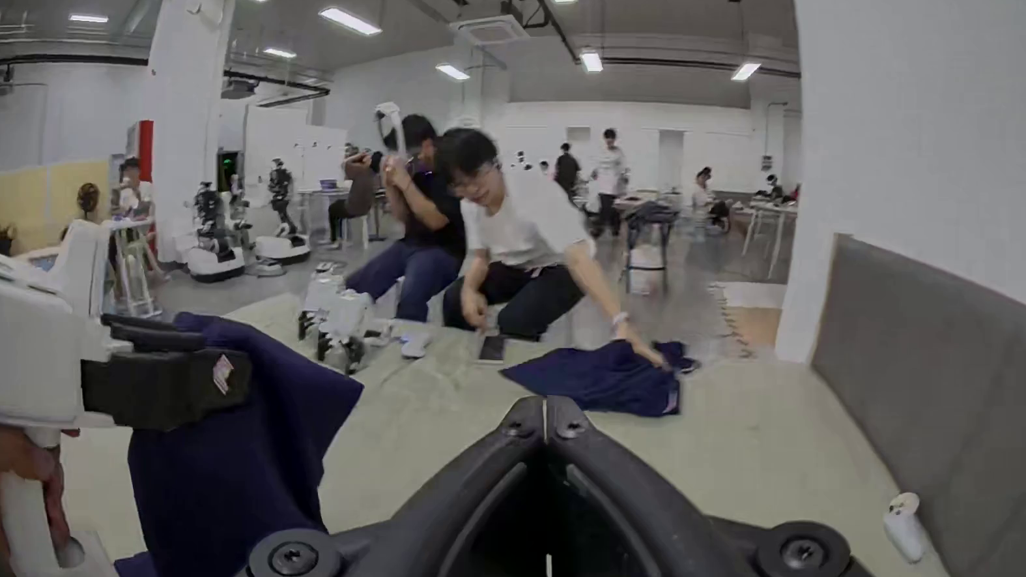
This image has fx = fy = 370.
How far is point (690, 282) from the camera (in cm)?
347.9
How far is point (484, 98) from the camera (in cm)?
874.2
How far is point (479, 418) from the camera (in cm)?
68.2
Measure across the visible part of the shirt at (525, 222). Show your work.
Real span ≈ 34.8 cm
Edge pixels: (486, 250), (566, 195)
Apparent span = sqrt((566 - 486)^2 + (250 - 195)^2) = 97 px
